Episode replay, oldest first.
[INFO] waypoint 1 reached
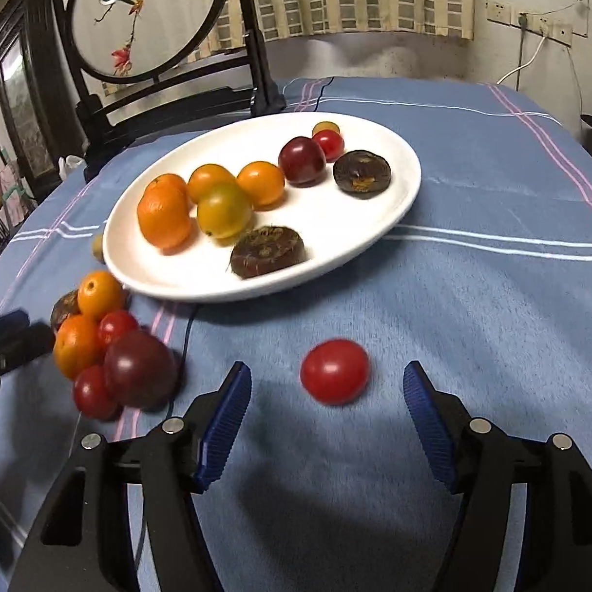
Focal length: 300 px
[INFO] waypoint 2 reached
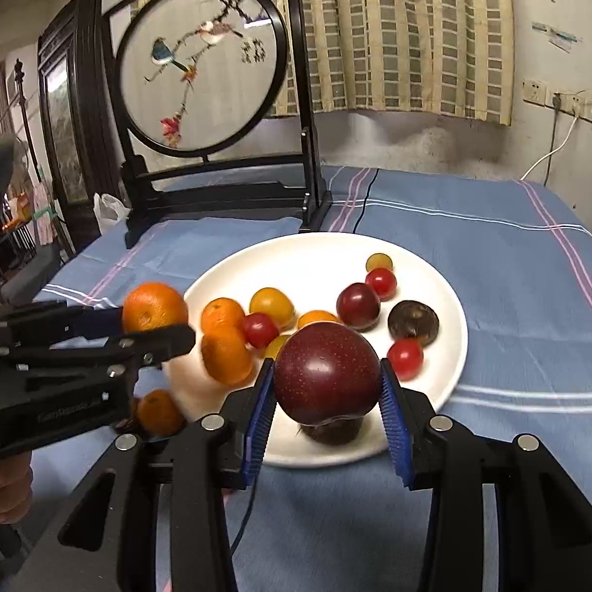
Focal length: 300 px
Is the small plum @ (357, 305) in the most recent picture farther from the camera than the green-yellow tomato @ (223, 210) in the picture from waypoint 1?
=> yes
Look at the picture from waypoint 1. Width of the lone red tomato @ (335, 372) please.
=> 3.0cm
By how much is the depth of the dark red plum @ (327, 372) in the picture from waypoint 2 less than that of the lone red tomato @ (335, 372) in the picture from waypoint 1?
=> 2.3cm
